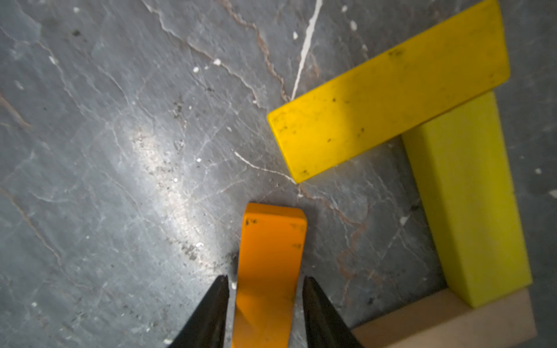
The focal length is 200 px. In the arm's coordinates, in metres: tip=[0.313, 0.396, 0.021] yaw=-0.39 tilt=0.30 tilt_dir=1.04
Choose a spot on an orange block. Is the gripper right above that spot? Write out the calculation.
Orange block: pixel (271, 247)
Where the gripper would land: (269, 285)
Offset right in the picture ≈ 0.001 m
Offset up in the picture ≈ 0.024 m
Picture right, in the arm's axes = (cos(yaw), sin(yaw)) = (cos(-0.39), sin(-0.39)) = (0.925, -0.380)
Picture up, in the arm's axes = (-sin(yaw), cos(yaw)) = (0.380, 0.925)
Move = offset right · picture right + offset up · picture up = 0.001 · (0.925, -0.380) + 0.024 · (0.380, 0.925) = (0.010, 0.022) m
New position = tip + move = (0.313, 0.396) + (0.010, 0.022) = (0.323, 0.418) m
Distance to move = √(0.010² + 0.022²) = 0.024 m
Lined up (within 0.02 m)? 0.024 ≥ 0.02, so no
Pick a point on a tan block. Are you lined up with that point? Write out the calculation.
Tan block: pixel (452, 319)
Where the gripper would land: (269, 285)
Offset right in the picture ≈ 0.087 m
Offset up in the picture ≈ -0.013 m
Picture right, in the arm's axes = (cos(yaw), sin(yaw)) = (cos(-0.39), sin(-0.39)) = (0.925, -0.380)
Picture up, in the arm's axes = (-sin(yaw), cos(yaw)) = (0.380, 0.925)
Move = offset right · picture right + offset up · picture up = 0.087 · (0.925, -0.380) + (-0.013) · (0.380, 0.925) = (0.076, -0.045) m
New position = tip + move = (0.313, 0.396) + (0.076, -0.045) = (0.389, 0.351) m
Distance to move = √(0.076² + (-0.045)²) = 0.088 m
Lined up (within 0.02 m)? 0.088 ≥ 0.02, so no
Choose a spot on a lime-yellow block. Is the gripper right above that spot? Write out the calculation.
Lime-yellow block: pixel (464, 196)
Where the gripper would land: (269, 285)
Offset right in the picture ≈ 0.082 m
Offset up in the picture ≈ 0.045 m
Picture right, in the arm's axes = (cos(yaw), sin(yaw)) = (cos(-0.39), sin(-0.39)) = (0.925, -0.380)
Picture up, in the arm's axes = (-sin(yaw), cos(yaw)) = (0.380, 0.925)
Move = offset right · picture right + offset up · picture up = 0.082 · (0.925, -0.380) + 0.045 · (0.380, 0.925) = (0.093, 0.010) m
New position = tip + move = (0.313, 0.396) + (0.093, 0.010) = (0.406, 0.406) m
Distance to move = √(0.093² + 0.010²) = 0.094 m
Lined up (within 0.02 m)? 0.094 ≥ 0.02, so no
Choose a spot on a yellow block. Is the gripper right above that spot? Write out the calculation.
Yellow block: pixel (388, 90)
Where the gripper would land: (269, 285)
Offset right in the picture ≈ 0.043 m
Offset up in the picture ≈ 0.082 m
Picture right, in the arm's axes = (cos(yaw), sin(yaw)) = (cos(-0.39), sin(-0.39)) = (0.925, -0.380)
Picture up, in the arm's axes = (-sin(yaw), cos(yaw)) = (0.380, 0.925)
Move = offset right · picture right + offset up · picture up = 0.043 · (0.925, -0.380) + 0.082 · (0.380, 0.925) = (0.071, 0.060) m
New position = tip + move = (0.313, 0.396) + (0.071, 0.060) = (0.384, 0.456) m
Distance to move = √(0.071² + 0.060²) = 0.093 m
Lined up (within 0.02 m)? 0.093 ≥ 0.02, so no
